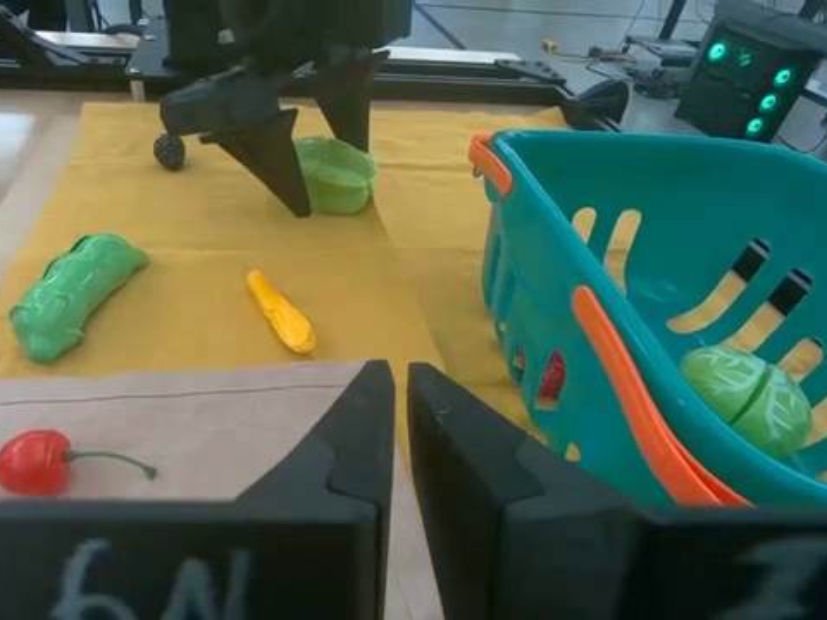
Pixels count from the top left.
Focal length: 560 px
Q1. On the image's horizontal axis, does the green fruit at <746, 388> fall left or right of the small red toy berry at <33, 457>?
(A) left (B) right
A1. (B) right

Q2. Within the camera frame, is the small red toy berry situated up or down from the basket at <719, 192>?
(A) down (B) up
A2. (A) down

Q3. In the wrist camera image, does the small red toy berry need to be moved right or left to be at the basket at <719, 192>?
(A) left (B) right
A3. (B) right

Q4. would the basket at <719, 192> travel farther from the camera or closer to it on its way to the small red toy berry?
(A) farther (B) closer
A4. (B) closer

Q5. Which way, up or down in the image, would the basket at <719, 192> have to slide to end up at the green fruit at <746, 388>?
(A) up (B) down
A5. (B) down

